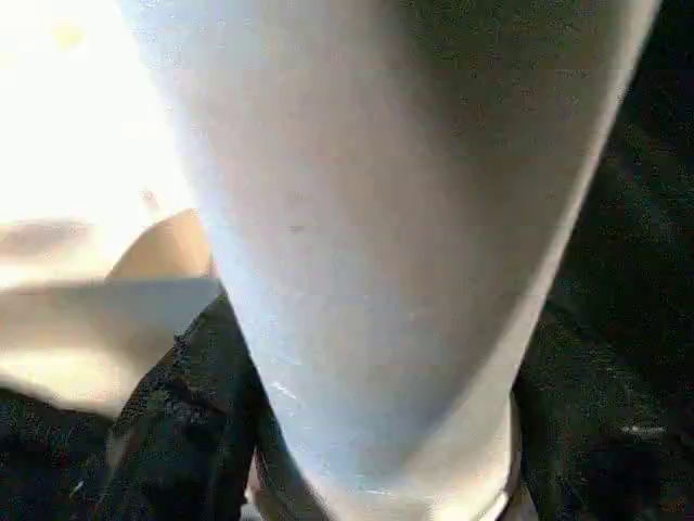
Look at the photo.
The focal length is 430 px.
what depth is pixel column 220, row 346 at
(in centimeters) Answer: 7.7
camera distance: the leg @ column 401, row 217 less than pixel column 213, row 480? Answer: Yes.
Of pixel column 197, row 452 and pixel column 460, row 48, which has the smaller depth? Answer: pixel column 460, row 48
